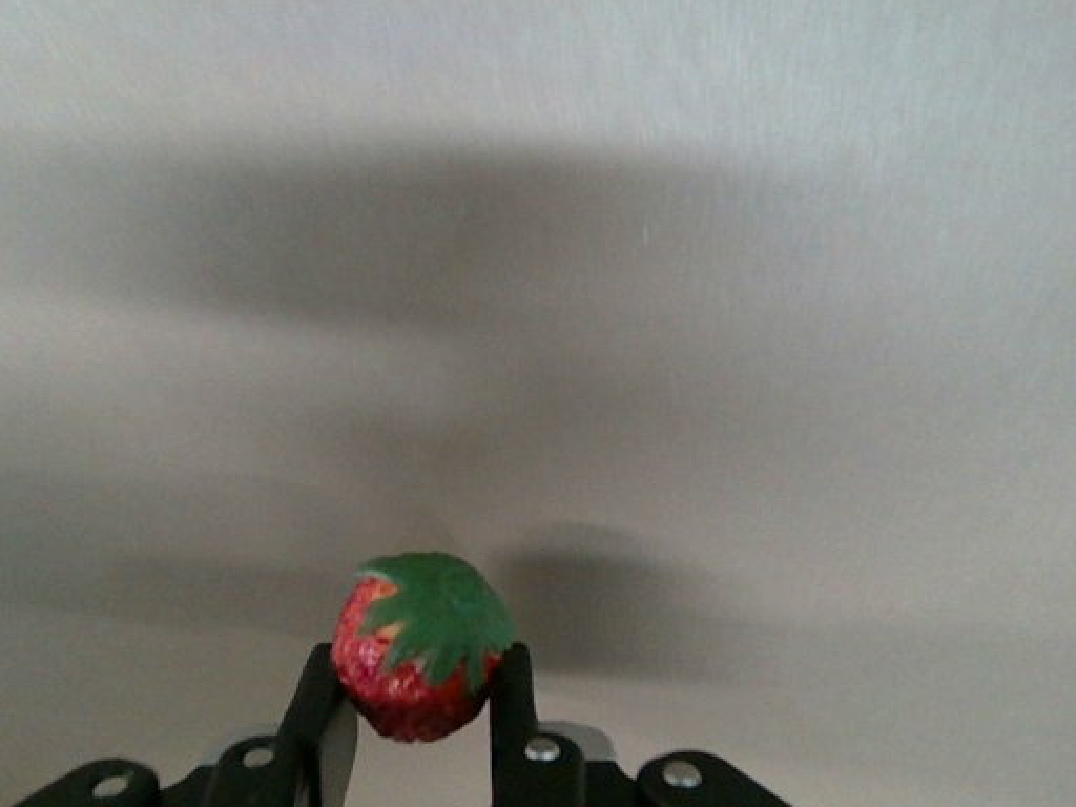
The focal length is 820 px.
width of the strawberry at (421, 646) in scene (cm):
2.9
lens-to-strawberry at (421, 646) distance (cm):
14.0
